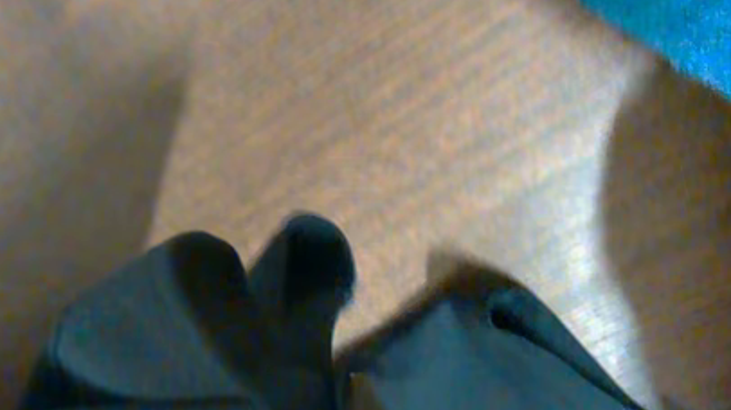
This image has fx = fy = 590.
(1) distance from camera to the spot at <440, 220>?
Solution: approximately 21.5 cm
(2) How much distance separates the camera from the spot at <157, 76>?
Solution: approximately 20.9 cm
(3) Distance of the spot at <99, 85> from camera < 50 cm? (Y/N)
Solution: Y
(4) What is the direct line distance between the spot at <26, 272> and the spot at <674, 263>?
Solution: approximately 25.2 cm
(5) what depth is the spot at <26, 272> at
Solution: approximately 23.6 cm
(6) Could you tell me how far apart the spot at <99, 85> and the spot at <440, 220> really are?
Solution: approximately 13.6 cm
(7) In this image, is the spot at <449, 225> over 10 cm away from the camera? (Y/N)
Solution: Y
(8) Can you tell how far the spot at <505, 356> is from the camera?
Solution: approximately 21.9 cm
